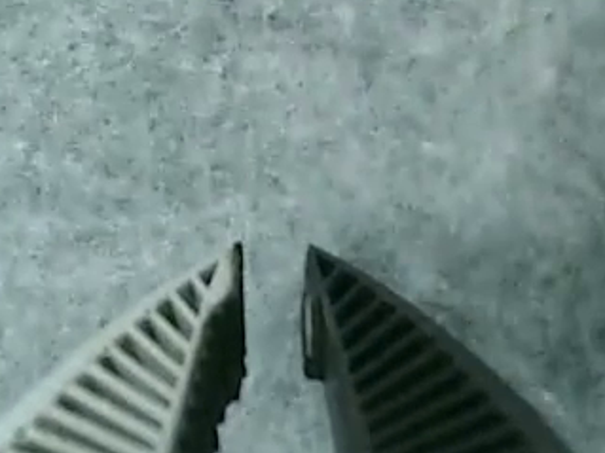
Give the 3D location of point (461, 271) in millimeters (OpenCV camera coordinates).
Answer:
(28, 8, 149)

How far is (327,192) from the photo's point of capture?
0.504ft

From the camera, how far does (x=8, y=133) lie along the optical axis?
161mm

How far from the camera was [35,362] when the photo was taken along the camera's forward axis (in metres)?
0.152

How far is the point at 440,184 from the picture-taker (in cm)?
15.3

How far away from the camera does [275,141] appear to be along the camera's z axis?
0.157 meters

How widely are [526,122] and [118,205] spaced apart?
0.248ft

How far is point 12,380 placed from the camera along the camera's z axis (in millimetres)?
152

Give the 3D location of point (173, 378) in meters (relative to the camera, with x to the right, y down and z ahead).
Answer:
(-0.016, 0.018, 0.105)

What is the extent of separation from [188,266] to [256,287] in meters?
0.013

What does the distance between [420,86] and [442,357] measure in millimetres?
67

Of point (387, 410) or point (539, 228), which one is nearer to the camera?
point (387, 410)

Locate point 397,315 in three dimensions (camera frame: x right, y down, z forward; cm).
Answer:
(1.3, 1.2, 11.4)

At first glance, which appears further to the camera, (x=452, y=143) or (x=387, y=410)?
(x=452, y=143)

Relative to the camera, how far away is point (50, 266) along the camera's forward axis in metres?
0.154

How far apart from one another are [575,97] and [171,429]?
0.098 metres

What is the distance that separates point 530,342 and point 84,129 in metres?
0.089

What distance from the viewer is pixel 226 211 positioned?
0.506ft

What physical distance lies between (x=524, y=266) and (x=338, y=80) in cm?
4.8

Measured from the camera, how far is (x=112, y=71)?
162mm
